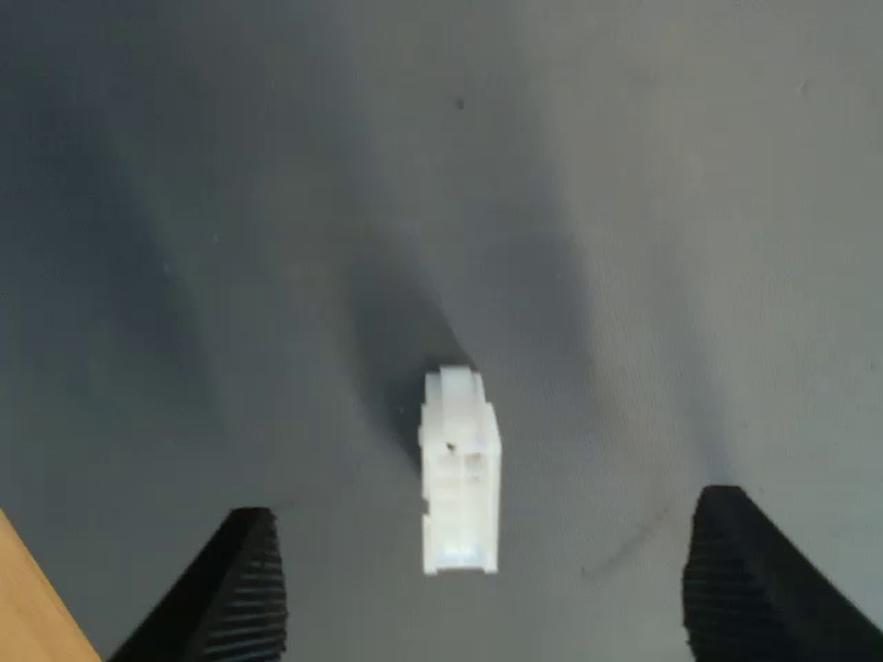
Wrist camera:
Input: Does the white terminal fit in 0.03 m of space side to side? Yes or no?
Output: Yes.
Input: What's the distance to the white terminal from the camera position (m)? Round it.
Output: Roughly 0.13 m.
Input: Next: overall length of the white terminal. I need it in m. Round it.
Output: Roughly 0.03 m.
